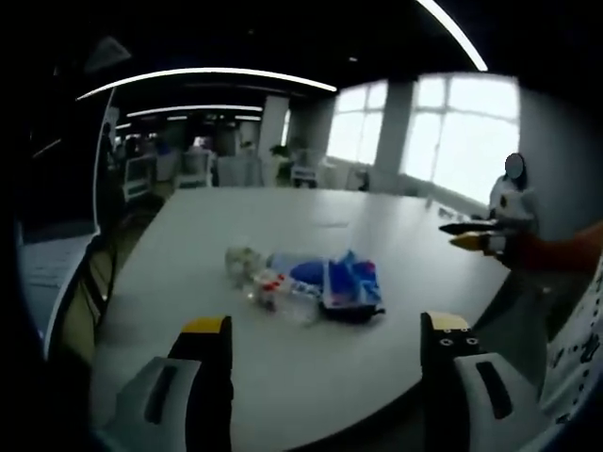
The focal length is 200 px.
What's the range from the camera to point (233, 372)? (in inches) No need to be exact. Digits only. 8
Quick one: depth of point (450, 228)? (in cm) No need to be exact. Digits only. 32
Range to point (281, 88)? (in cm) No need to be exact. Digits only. 404
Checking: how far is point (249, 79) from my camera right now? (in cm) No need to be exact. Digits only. 355
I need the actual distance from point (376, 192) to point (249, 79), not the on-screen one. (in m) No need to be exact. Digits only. 4.40
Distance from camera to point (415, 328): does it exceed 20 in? nope
